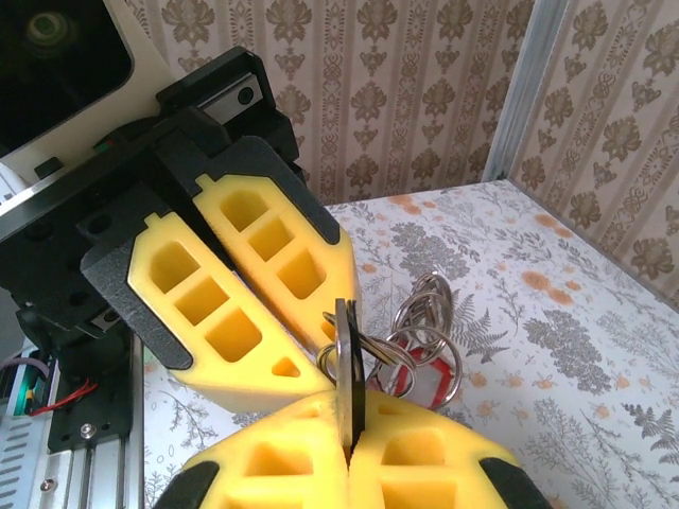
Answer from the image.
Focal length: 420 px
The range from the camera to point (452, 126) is 82.5 cm.
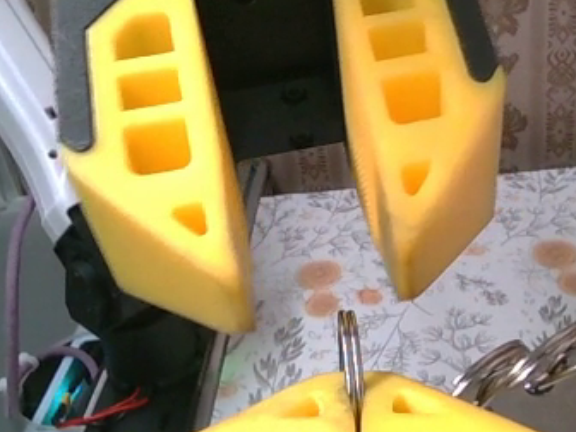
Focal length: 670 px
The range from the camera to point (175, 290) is 11.1 cm.
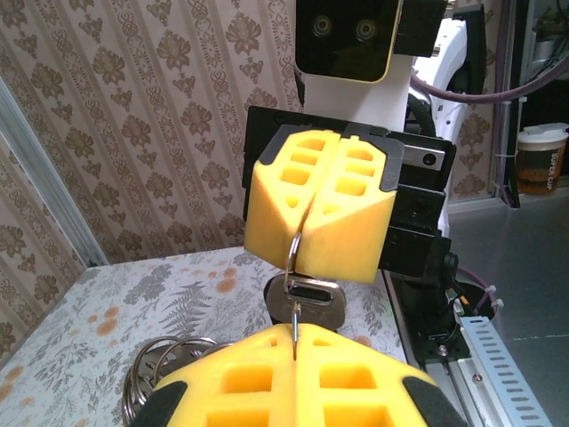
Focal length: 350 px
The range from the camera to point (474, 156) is 73.7 cm.
